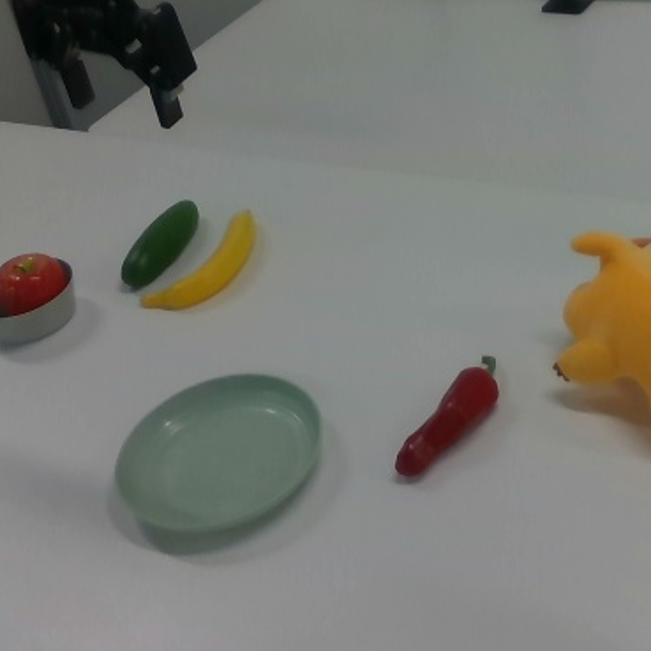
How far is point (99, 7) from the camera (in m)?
0.81
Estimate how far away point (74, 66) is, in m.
0.89
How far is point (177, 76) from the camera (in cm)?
82.1
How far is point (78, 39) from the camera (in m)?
0.84
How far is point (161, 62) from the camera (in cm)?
81.3
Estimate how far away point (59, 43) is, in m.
0.84
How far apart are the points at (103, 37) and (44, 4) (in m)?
0.05
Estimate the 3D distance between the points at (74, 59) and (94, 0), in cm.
11.1
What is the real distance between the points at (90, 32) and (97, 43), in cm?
0.9
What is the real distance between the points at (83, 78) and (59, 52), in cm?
4.7
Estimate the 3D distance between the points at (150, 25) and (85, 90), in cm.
14.1
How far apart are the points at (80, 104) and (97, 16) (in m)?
0.11
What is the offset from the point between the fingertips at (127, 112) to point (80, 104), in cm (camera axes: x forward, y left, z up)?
1.0, 4.3, 0.7
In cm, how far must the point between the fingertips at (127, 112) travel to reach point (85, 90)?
4.5
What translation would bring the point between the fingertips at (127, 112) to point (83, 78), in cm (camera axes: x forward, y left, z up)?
0.7, 3.9, 2.9
